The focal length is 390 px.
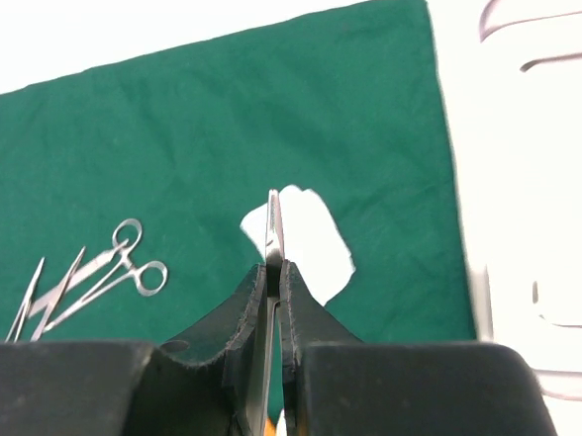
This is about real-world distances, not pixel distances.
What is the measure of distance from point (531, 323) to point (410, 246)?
3.35 inches

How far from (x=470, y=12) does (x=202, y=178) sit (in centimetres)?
22.4

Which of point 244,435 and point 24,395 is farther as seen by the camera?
point 244,435

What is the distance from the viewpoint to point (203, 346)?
7.3 cm

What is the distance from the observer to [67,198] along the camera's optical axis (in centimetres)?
34.0

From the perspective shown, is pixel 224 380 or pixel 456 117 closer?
pixel 224 380

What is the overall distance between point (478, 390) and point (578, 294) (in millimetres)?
258

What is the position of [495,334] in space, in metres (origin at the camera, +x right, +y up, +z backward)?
(0.127, -0.073, -0.242)

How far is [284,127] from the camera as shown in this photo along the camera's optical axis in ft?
0.955

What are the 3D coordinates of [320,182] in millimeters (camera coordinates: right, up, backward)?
(21, 25, -280)

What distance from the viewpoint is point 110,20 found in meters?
0.343

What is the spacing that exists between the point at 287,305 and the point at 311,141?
202mm

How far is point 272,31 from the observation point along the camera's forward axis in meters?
0.301

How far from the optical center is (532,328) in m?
0.237

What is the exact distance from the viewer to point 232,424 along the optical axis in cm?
6.1

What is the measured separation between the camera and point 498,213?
249 mm

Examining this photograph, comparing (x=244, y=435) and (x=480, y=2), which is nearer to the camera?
(x=244, y=435)
